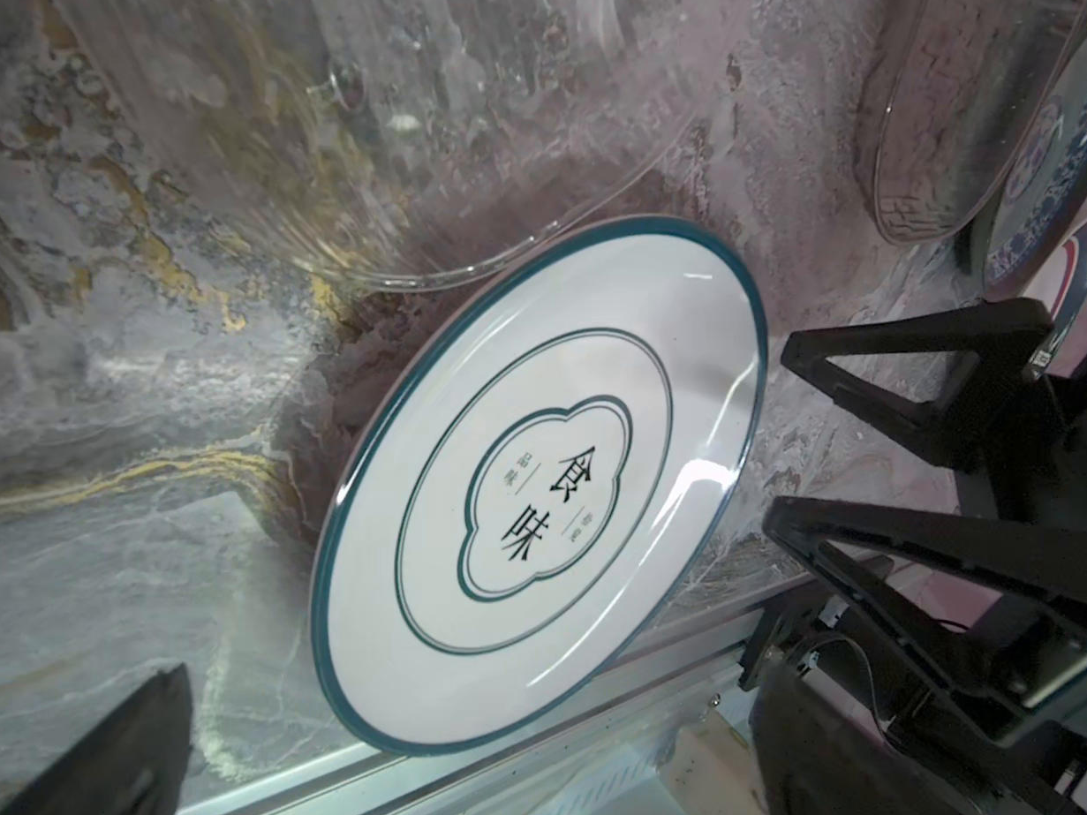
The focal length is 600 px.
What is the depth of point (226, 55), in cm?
10.5
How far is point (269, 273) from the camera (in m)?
0.125
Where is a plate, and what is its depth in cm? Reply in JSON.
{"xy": [534, 490], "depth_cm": 19.2}
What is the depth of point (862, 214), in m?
0.258
